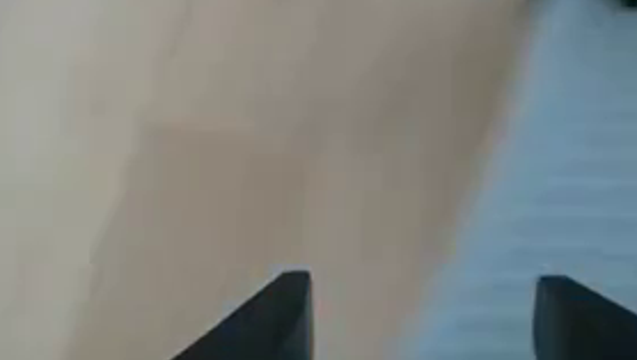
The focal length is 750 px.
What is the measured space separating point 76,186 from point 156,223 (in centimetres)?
2.4

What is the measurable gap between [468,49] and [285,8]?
0.05 metres

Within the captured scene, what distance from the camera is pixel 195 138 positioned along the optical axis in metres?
0.20

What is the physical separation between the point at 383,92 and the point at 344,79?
0.038ft

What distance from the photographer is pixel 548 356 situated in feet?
0.32

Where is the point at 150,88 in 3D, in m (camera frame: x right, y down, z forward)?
(-0.046, -0.025, 0.205)

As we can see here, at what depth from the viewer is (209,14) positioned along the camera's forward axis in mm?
215

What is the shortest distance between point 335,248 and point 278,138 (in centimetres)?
3.4

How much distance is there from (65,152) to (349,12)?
87 millimetres

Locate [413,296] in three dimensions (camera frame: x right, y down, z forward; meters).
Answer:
(0.023, 0.028, 0.179)

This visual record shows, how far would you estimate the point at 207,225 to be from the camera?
18.8cm

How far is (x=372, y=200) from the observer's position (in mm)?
191

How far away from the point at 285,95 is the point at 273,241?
0.139 feet

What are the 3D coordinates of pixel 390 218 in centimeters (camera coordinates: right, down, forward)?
(1.8, 1.0, 18.8)

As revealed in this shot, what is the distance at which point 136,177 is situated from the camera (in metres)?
0.19

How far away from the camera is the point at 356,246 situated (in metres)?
0.18

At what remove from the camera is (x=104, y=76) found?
8.12 inches

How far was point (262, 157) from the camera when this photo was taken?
19.6 centimetres
